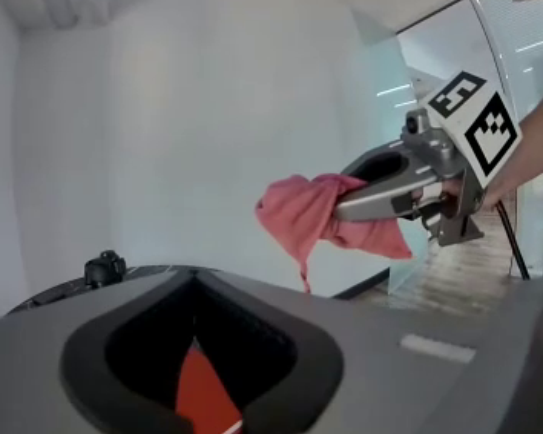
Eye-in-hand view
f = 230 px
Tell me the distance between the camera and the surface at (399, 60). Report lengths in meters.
That's 2.15 m.
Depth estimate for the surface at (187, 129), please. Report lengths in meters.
It's about 1.10 m away.
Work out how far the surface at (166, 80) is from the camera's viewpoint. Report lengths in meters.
Its depth is about 1.01 m.
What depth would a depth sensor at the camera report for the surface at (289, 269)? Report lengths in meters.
Roughly 1.50 m.
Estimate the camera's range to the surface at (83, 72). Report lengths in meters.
It's about 0.78 m away.
